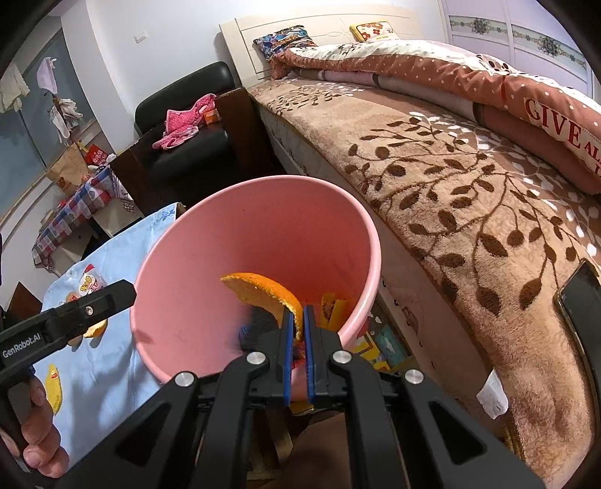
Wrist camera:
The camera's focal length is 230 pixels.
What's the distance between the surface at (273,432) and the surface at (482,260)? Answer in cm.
49.7 centimeters
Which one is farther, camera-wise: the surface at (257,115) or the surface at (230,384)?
the surface at (257,115)
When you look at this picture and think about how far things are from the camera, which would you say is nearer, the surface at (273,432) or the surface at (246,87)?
the surface at (273,432)
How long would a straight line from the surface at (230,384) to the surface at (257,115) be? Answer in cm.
130.4 centimeters
